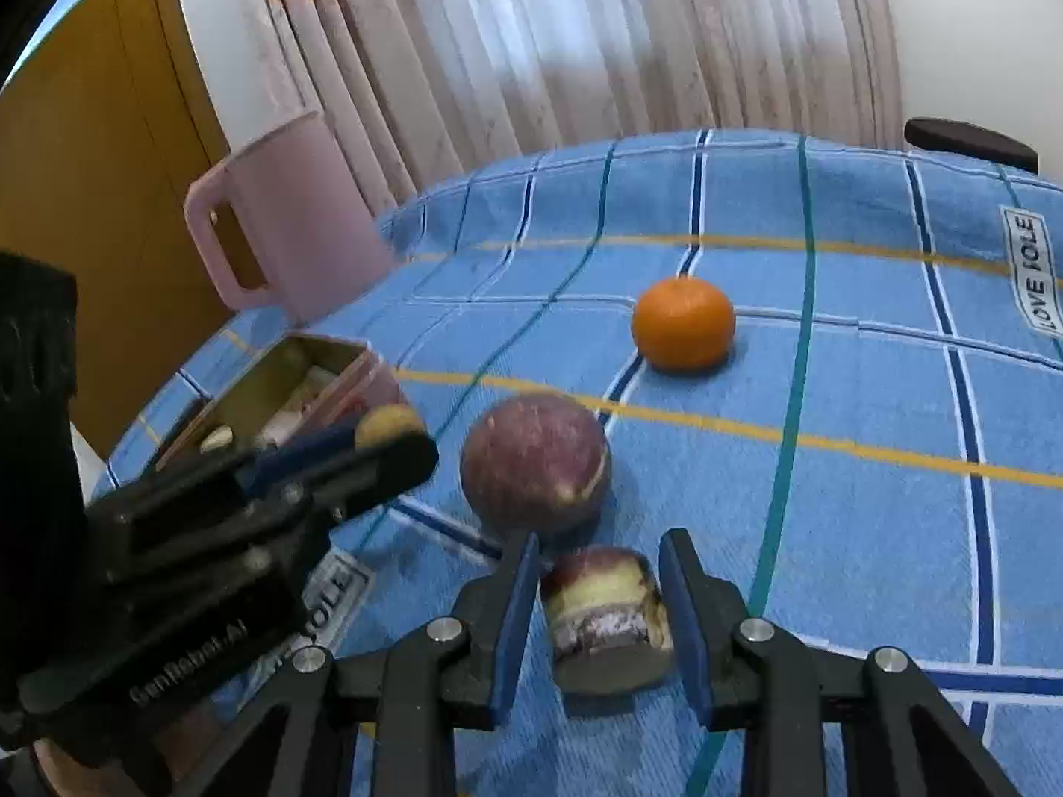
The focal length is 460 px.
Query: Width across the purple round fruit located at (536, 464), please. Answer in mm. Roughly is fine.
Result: around 49 millimeters
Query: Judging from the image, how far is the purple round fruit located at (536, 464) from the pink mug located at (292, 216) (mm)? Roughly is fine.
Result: around 409 millimeters
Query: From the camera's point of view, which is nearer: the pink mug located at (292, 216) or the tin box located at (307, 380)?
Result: the tin box
